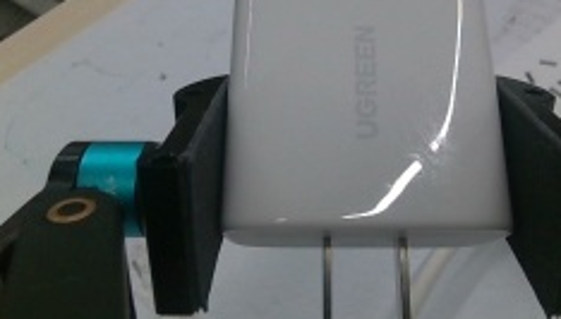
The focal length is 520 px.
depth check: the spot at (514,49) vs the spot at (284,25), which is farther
The spot at (514,49).
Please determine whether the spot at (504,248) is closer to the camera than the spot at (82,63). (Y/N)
Y.
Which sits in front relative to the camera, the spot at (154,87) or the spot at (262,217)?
The spot at (262,217).
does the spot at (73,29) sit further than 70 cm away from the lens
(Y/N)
N.
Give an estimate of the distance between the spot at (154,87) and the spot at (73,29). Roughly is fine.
12 cm.
